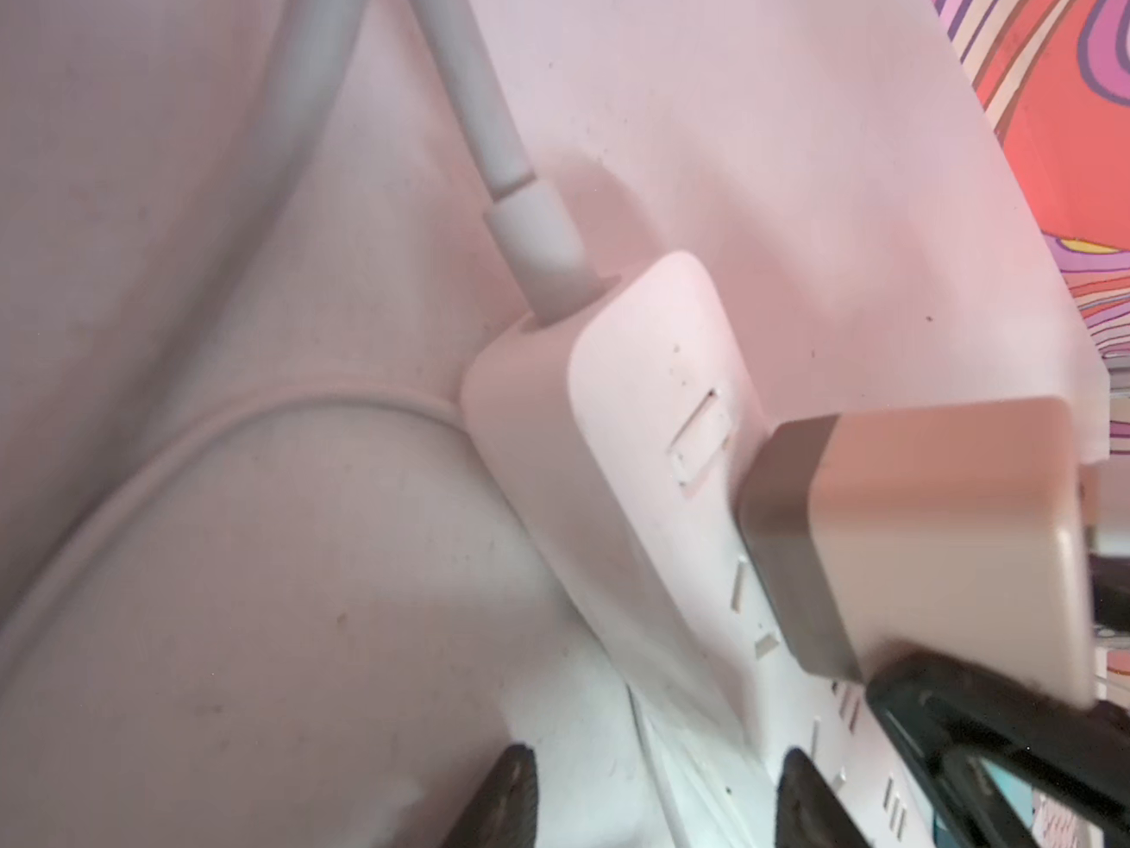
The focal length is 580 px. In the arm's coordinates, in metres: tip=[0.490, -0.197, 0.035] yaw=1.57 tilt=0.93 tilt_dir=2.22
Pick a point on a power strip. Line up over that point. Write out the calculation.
Power strip: pixel (619, 430)
Where the gripper would land: (579, 746)
Error right in the picture ≈ -0.012 m (measured in the arm's xy plane; from this camera angle, the point appears right of the landing spot)
Error up in the picture ≈ 0.053 m
Picture right, in the arm's axes = (cos(yaw), sin(yaw)) = (cos(1.57), sin(1.57)) = (0.001, 1.000)
Picture up, in the arm's axes = (-sin(yaw), cos(yaw)) = (-1.000, 0.001)
Move = error right · picture right + error up · picture up = -0.012 · (0.001, 1.000) + 0.053 · (-1.000, 0.001) = (-0.053, -0.012) m
New position = tip + move = (0.490, -0.197) + (-0.053, -0.012) = (0.437, -0.209) m
Distance to move = √((-0.053)² + (-0.012)²) = 0.054 m
Lined up before moving (within 0.02 m)? 0.054 ≥ 0.02, so no
